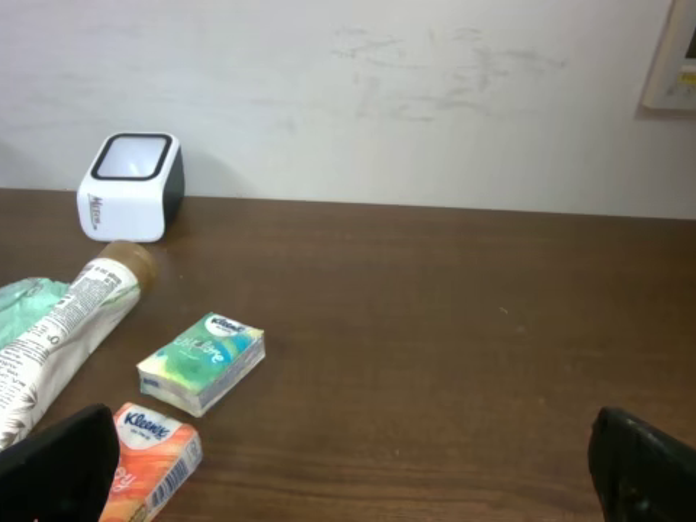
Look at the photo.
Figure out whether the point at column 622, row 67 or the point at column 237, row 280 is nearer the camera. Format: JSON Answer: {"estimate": "point at column 237, row 280"}
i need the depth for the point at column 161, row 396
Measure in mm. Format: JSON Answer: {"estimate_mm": 311}
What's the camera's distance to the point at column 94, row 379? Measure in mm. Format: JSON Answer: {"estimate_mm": 335}
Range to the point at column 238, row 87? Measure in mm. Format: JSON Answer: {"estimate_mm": 564}
